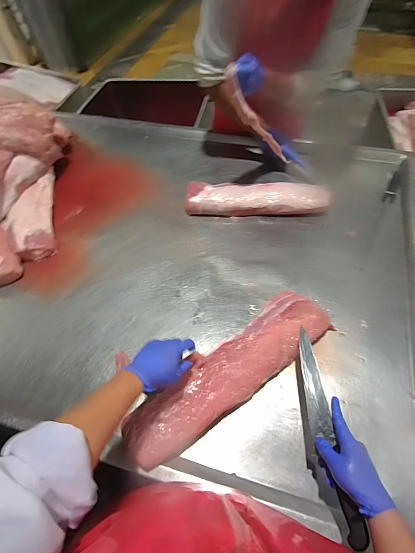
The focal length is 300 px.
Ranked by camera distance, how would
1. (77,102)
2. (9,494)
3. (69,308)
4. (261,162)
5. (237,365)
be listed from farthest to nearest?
1. (77,102)
2. (261,162)
3. (69,308)
4. (237,365)
5. (9,494)

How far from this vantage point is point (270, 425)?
2.103 ft

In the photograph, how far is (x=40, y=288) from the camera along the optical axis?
2.772ft

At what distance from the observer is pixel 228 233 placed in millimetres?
926

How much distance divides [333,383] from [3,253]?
937mm

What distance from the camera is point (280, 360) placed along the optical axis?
26.39 inches

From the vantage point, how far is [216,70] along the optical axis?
90.5 centimetres

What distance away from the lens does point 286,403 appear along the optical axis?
2.171 ft

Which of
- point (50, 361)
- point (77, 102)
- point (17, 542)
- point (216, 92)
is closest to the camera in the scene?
point (17, 542)

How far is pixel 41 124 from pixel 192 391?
3.156 ft

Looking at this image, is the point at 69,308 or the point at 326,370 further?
the point at 69,308

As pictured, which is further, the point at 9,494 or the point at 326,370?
the point at 326,370

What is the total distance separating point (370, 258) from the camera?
2.819 ft

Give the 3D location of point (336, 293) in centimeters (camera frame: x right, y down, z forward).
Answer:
(34.2, 4.5, 80.5)

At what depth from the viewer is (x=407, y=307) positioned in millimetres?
750

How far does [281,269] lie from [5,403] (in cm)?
75.1

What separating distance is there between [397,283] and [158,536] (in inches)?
30.39

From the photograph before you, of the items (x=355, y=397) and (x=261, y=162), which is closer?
(x=355, y=397)

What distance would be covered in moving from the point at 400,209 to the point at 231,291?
1.929 ft

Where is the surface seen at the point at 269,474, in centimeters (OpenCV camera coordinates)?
(12.0, 38.4, 58.8)

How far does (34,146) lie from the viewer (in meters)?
1.012

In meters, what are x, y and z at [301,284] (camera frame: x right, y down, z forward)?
(0.258, 0.023, 0.829)

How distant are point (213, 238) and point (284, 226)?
23.0 cm
